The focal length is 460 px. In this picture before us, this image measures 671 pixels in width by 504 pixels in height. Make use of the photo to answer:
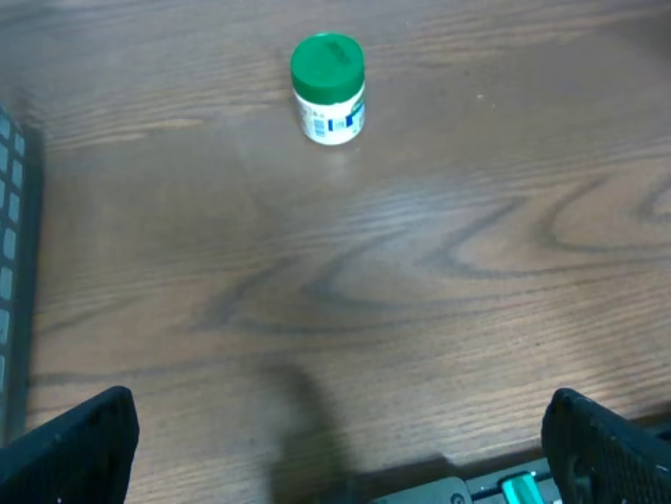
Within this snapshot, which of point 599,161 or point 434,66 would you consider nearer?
point 599,161

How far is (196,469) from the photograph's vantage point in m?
0.344

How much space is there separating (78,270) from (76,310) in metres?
0.038

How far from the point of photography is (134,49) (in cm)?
53.0

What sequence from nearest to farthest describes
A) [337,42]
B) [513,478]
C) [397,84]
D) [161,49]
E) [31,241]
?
[513,478]
[337,42]
[31,241]
[397,84]
[161,49]

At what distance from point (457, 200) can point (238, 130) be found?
23.4 centimetres

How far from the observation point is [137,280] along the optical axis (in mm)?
410

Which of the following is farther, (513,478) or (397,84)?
(397,84)

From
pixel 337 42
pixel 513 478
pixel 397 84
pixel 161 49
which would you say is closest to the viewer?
pixel 513 478

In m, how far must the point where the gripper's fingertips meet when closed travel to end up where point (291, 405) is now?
0.281

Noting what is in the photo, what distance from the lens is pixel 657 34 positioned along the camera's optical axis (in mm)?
499

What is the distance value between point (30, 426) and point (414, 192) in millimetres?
383

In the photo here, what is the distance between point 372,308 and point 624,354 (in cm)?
20.7

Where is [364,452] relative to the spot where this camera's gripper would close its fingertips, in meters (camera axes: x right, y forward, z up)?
(0.023, 0.249, -0.119)

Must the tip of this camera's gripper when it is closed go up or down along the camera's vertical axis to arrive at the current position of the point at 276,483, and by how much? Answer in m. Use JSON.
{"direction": "down", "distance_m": 0.139}

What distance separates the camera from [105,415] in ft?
0.278

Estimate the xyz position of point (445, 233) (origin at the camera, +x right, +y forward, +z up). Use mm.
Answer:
(100, 415, 17)

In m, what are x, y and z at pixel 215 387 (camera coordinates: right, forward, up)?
(-0.097, 0.368, -0.110)

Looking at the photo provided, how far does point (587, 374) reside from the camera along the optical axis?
0.359 meters

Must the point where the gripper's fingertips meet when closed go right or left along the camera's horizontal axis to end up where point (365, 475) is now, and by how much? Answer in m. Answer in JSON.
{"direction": "right", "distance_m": 0.023}

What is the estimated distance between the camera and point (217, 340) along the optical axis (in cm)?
38.4

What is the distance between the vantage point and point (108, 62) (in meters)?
0.524

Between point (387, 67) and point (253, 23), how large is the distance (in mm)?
175

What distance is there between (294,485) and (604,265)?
31.7cm

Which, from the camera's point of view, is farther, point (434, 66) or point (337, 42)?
point (434, 66)

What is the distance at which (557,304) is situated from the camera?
15.09 inches

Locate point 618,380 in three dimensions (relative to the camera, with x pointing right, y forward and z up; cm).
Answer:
(22.4, 35.6, -10.1)
